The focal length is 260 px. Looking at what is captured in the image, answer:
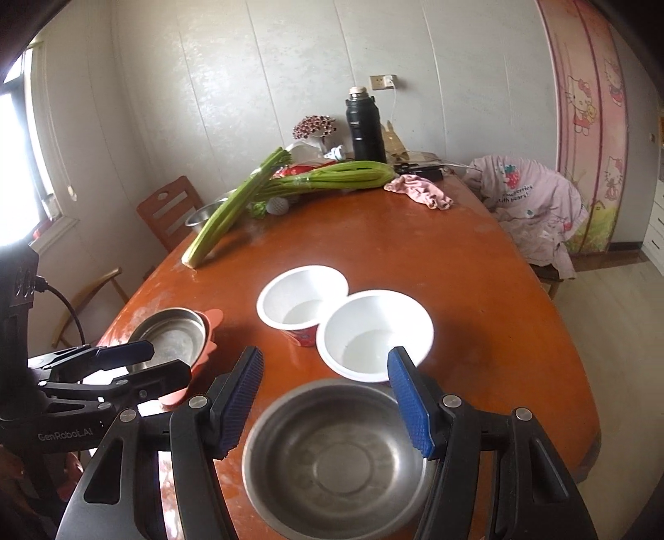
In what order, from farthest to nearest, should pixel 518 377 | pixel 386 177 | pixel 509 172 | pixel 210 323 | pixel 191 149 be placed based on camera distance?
pixel 191 149
pixel 509 172
pixel 386 177
pixel 210 323
pixel 518 377

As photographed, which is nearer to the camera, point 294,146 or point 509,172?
point 294,146

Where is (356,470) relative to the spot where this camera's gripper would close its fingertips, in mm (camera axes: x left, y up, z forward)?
(-24, -126, 50)

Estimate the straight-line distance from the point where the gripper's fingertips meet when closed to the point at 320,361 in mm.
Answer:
168

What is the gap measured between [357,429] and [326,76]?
49.97 inches

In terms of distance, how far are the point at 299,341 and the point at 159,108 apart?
154.0 cm

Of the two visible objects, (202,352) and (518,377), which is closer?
(518,377)

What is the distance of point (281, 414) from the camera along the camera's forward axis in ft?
0.676

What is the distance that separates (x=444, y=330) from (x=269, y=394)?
218 millimetres

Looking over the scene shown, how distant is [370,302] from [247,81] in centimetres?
125.2

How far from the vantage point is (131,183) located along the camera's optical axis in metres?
1.059

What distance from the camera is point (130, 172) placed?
1044 millimetres

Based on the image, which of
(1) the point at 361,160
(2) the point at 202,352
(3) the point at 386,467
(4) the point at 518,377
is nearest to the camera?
(3) the point at 386,467

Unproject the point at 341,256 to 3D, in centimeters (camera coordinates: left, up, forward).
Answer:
(-2.6, 4.6, 44.8)

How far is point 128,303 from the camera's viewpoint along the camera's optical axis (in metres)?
0.503

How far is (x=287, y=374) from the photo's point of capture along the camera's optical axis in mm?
281

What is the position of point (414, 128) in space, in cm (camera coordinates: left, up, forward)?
(-41.3, 72.9, 100.2)

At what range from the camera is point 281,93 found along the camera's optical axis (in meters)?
0.949

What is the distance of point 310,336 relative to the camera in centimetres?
28.7

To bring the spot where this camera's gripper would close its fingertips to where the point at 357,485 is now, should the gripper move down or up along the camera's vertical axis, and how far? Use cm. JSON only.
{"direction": "down", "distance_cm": 13.5}

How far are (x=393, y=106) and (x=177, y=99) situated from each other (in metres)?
1.126

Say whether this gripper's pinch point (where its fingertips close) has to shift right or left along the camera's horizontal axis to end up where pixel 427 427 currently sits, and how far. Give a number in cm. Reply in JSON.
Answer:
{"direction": "right", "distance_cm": 3.1}

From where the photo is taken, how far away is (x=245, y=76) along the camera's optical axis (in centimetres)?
89.0

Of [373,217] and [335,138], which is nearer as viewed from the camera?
[373,217]

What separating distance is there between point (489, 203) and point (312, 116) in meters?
0.894

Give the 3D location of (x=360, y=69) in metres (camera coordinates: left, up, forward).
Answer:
(-0.153, 0.962, 0.848)

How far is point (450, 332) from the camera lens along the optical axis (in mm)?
276
